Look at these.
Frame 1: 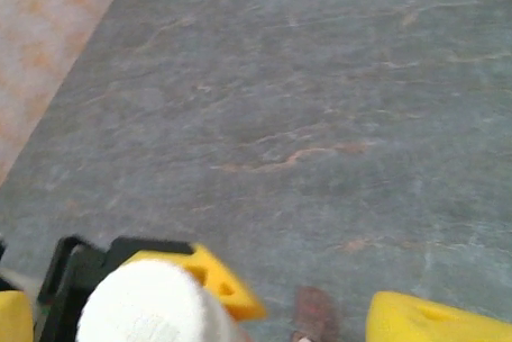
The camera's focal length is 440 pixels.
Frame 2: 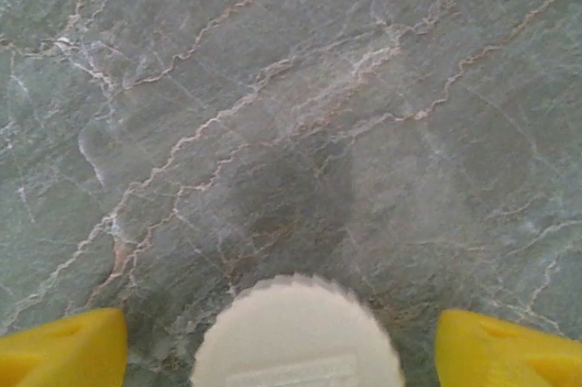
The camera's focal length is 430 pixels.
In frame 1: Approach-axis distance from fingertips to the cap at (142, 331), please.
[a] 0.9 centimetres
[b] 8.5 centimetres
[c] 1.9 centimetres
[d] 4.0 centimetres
c
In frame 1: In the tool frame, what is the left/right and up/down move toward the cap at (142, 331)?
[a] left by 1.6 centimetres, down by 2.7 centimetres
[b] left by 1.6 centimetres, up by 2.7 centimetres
a
